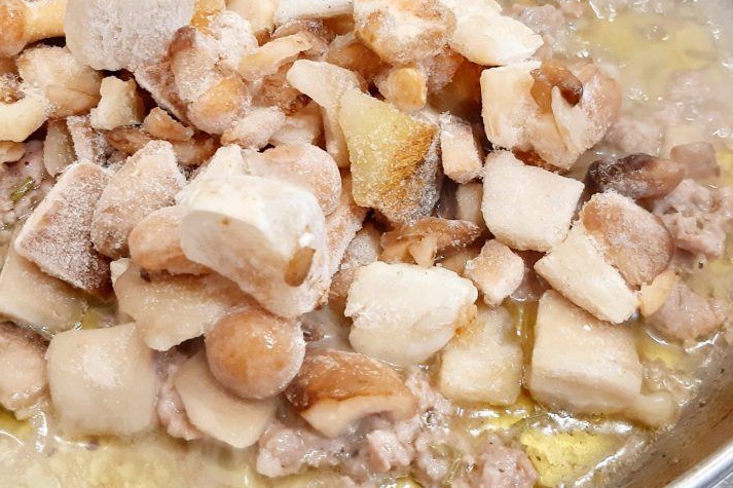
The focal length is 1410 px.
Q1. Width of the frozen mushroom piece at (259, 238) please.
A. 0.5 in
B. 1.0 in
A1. B

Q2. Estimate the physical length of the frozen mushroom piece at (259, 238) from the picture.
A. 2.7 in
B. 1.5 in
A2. B

